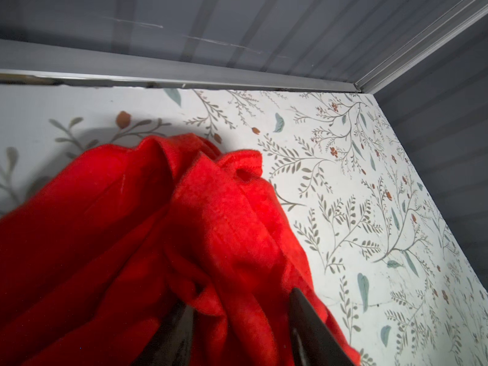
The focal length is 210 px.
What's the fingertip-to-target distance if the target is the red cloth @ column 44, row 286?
The fingertips are 7.7 cm from the red cloth.
